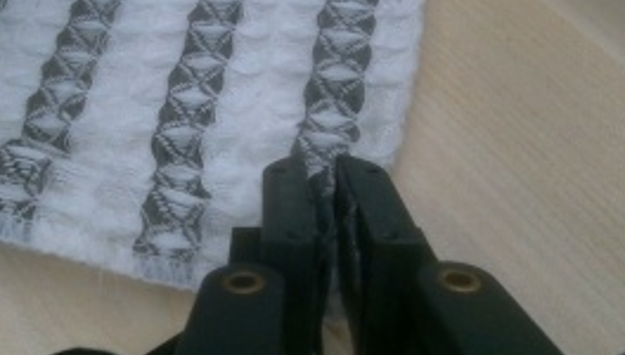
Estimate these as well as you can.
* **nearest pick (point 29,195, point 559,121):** point 29,195
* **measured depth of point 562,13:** 14 cm
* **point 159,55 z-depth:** 13 cm
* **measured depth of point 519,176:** 12 cm
